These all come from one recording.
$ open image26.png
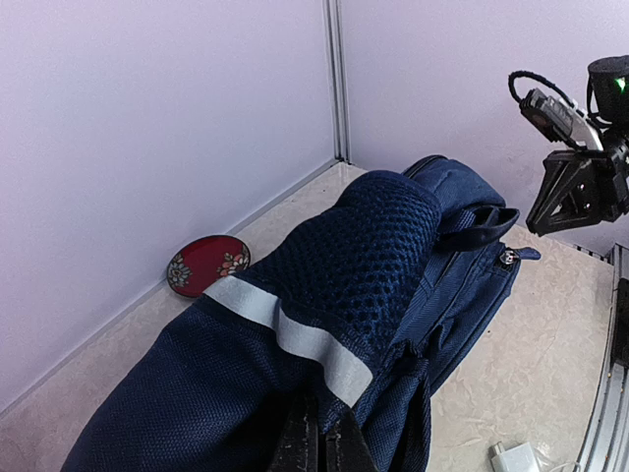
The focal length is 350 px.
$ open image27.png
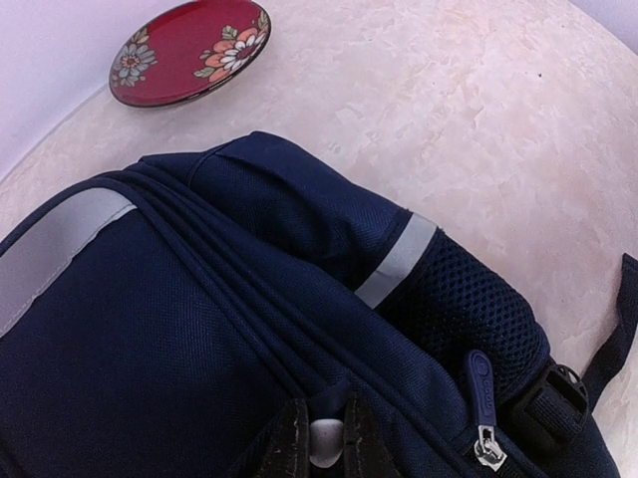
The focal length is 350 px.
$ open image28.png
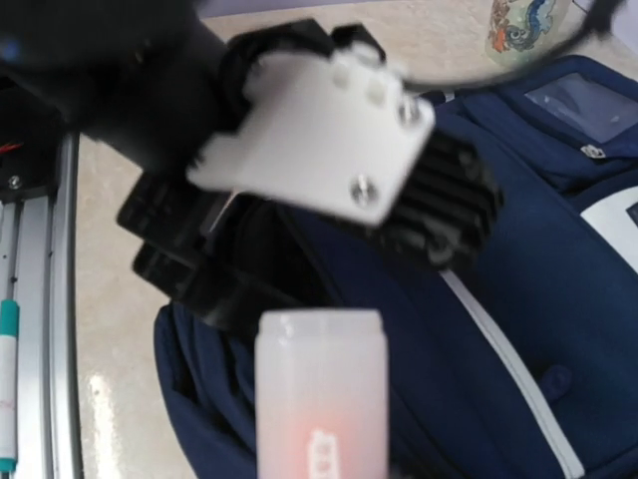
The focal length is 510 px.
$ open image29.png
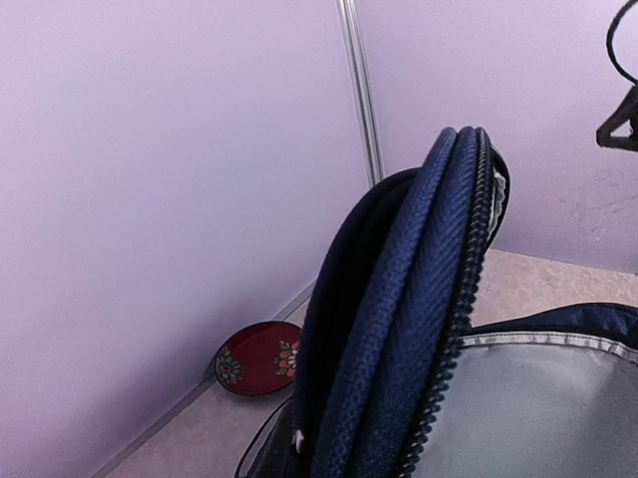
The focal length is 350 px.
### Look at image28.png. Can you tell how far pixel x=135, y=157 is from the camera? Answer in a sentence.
It's about 171mm away.

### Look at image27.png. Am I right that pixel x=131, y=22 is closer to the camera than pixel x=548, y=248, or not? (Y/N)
N

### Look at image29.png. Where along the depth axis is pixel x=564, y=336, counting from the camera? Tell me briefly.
Approximately 247mm.

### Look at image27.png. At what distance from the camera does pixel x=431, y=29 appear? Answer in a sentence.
It's roughly 283mm from the lens.

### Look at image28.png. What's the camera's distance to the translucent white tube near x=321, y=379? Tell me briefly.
Looks like 86mm.

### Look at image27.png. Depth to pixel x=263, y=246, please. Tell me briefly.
147mm or so.

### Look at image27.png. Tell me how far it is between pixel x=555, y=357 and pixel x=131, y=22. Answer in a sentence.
They're about 467mm apart.

